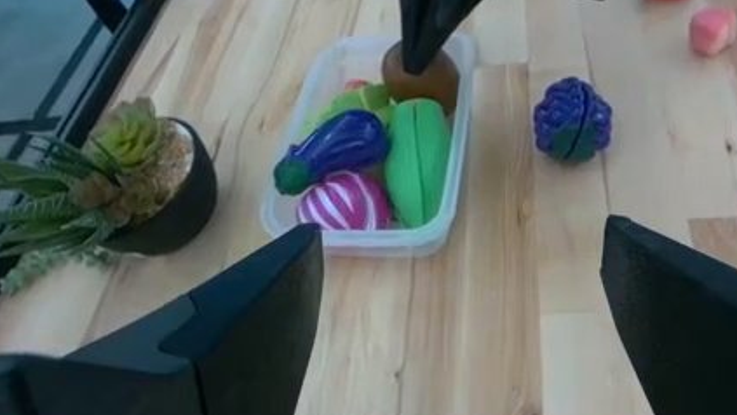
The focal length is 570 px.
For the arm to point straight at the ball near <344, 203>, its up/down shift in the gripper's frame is 3.7 inches down.
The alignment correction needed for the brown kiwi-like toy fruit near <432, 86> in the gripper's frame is 0.3 inches to the right and 1.4 inches down.
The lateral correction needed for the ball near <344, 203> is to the left.
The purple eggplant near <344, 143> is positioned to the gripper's left.
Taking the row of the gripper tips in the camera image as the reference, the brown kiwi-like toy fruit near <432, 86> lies above it.
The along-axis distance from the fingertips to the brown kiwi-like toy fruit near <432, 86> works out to 10.8 inches.
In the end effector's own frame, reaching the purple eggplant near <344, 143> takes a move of 1.9 inches to the left, 2.4 inches down and 9.0 inches forward.
